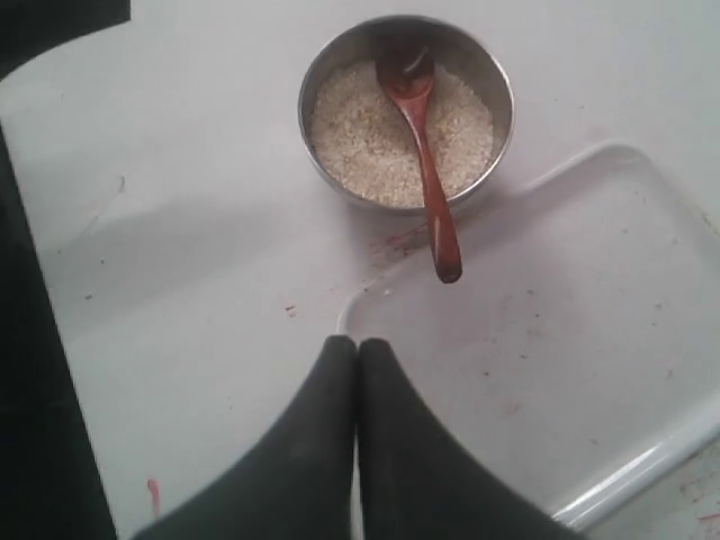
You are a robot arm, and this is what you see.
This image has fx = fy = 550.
The segment joining the spoon at <433, 190> and the surface at <149, 95> has a length of 26 cm.
The surface at <196, 460> lies at roughly 36 cm from the camera.
The distance between the lens and the surface at <90, 441> is 37 cm.
From the viewpoint of this photo, the spoon at <433, 190> is 33 cm away.
The surface at <361, 303> appears at a camera distance of 38 cm.
From the look of it, the surface at <153, 246> is 41 cm from the camera.
